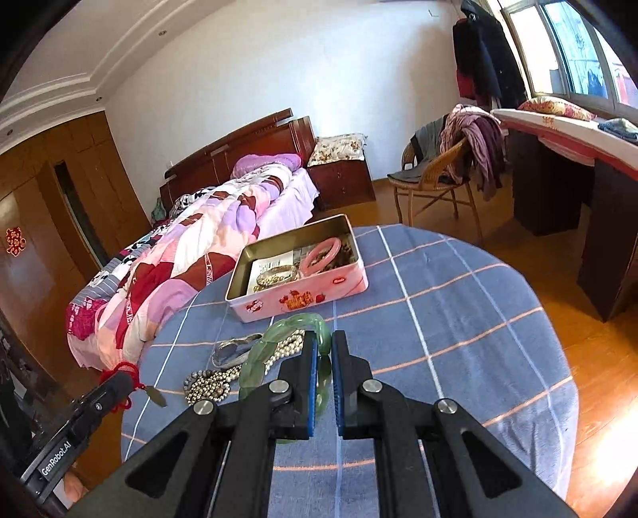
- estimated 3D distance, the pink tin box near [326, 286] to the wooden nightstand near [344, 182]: 75.8 inches
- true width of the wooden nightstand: 18.7 inches
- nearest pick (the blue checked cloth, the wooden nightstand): The blue checked cloth
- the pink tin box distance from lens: 12.3 inches
